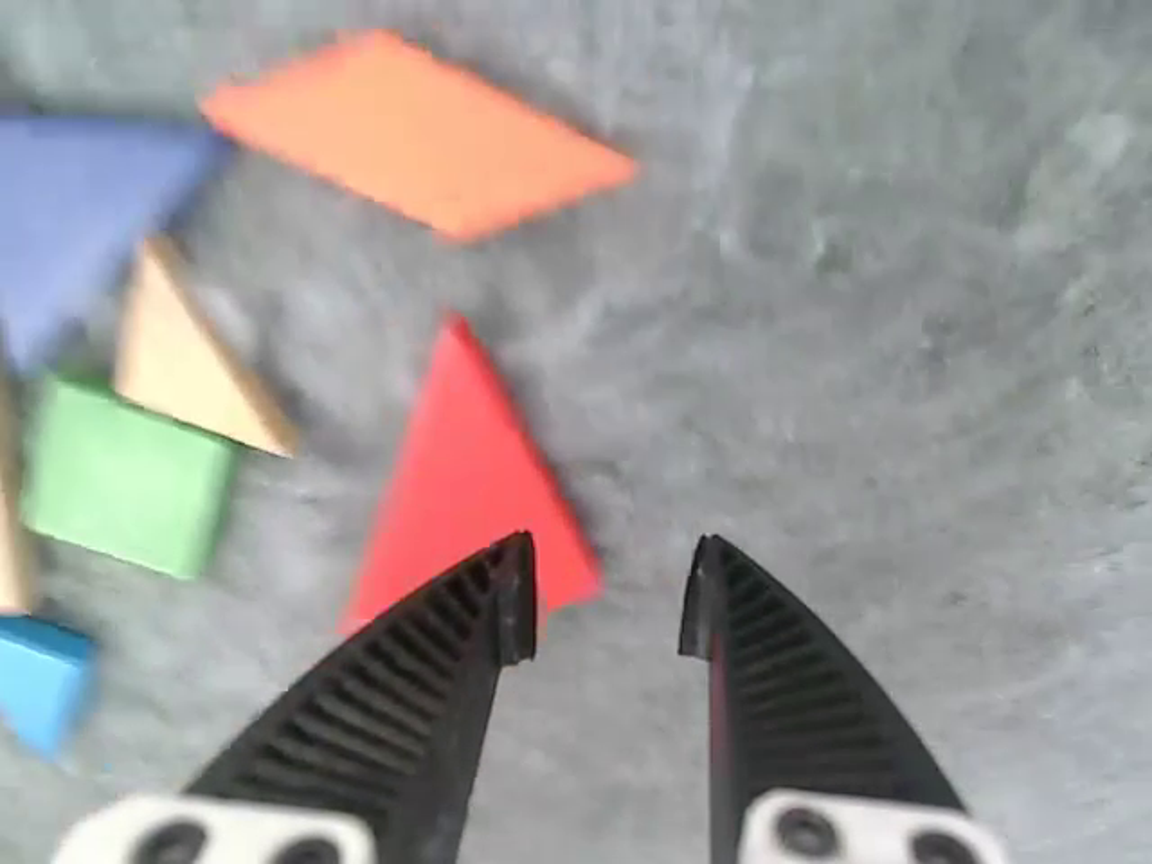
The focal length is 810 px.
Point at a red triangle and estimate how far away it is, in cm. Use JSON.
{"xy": [459, 486], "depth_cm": 17.7}
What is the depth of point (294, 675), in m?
0.199
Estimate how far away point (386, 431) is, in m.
0.174
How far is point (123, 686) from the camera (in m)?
0.199
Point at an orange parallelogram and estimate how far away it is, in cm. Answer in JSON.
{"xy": [418, 130], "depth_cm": 14.5}
